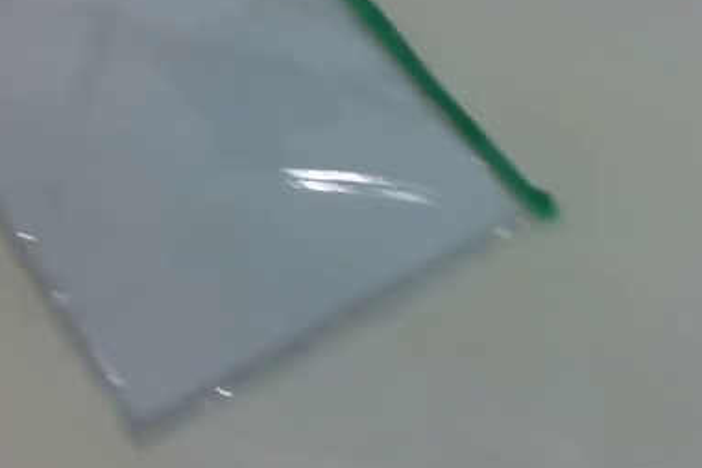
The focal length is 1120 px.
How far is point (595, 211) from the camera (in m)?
0.54
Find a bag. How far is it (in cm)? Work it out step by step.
Location: (189, 110)
Endpoints: (8, 232), (377, 10)
Span in pixels = √((377 − 8)² + (232 − 10)²) = 431 px
Real span ≈ 21.9 cm
Distance from the camera = focal length × real span / span in pixels = 1120 × 21.9 / 431 = 56.9 cm
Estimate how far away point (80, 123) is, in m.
0.54
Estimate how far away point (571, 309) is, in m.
0.50
